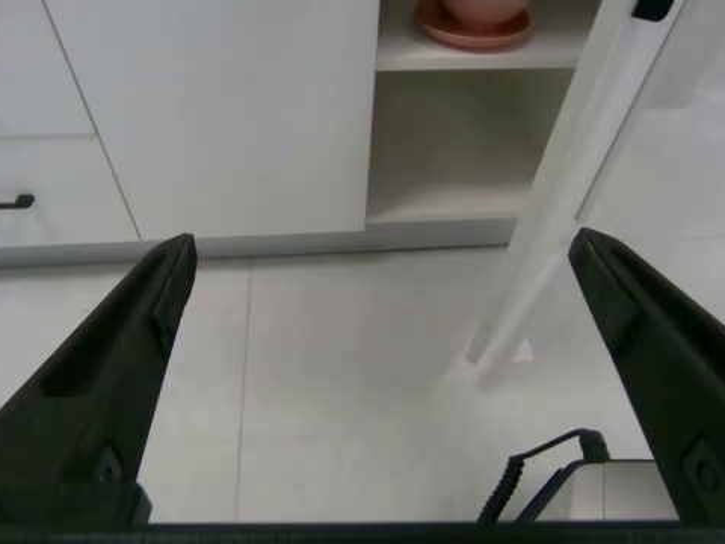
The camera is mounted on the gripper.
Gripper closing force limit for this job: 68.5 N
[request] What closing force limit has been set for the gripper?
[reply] 68.5 N
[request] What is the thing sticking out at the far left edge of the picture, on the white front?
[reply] a black handle
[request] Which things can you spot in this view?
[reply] white cabinets, open door, pink dishes, black handle, coiled cable, gripper fingers
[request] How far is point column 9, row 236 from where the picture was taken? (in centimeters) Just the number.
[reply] 81.9
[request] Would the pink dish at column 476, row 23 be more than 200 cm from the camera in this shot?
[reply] No.
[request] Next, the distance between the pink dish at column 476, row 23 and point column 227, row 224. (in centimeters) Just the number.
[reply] 49.2
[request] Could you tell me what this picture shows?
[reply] A gripper's two dark fingers hang over a pale floor in front of white cabinets, one of which is open with pinkish dishes on its shelf.
